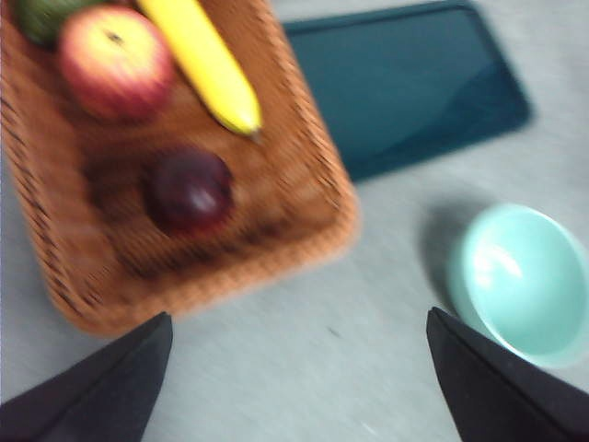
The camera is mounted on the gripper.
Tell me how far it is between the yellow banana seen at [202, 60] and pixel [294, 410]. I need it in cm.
~26.2 centimeters
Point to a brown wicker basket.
[322, 221]
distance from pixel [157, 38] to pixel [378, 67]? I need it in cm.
~21.8 centimeters
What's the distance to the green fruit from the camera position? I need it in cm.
~27.5 centimeters
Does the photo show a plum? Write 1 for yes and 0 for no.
1
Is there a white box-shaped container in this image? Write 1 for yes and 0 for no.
0
